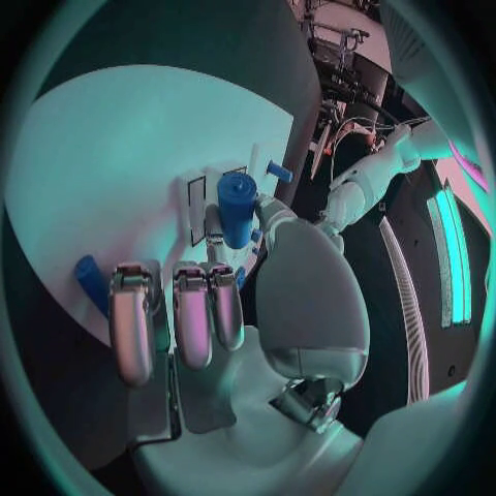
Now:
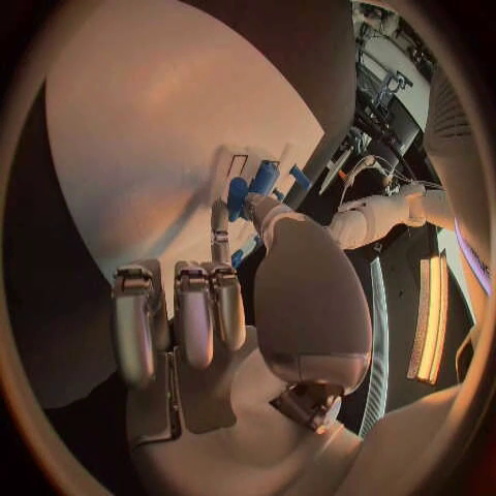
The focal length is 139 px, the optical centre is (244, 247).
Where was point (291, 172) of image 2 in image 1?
[268, 170]
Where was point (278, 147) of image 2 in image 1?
[245, 151]
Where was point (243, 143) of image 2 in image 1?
[202, 164]
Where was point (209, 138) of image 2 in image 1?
[158, 178]
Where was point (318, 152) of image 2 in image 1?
[293, 139]
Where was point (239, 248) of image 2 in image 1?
[241, 265]
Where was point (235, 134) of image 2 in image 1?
[186, 161]
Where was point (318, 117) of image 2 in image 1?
[280, 103]
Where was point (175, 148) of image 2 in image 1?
[126, 203]
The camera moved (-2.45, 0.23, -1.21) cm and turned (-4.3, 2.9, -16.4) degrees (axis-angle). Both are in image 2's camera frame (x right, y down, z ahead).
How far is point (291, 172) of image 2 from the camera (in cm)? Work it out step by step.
In image 1: (268, 170)
Lens distortion: too large to triangulate
Estimated depth: about 22.9 cm
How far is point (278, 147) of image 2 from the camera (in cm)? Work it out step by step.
In image 1: (245, 151)
Lens distortion: too large to triangulate
Estimated depth: about 16.2 cm
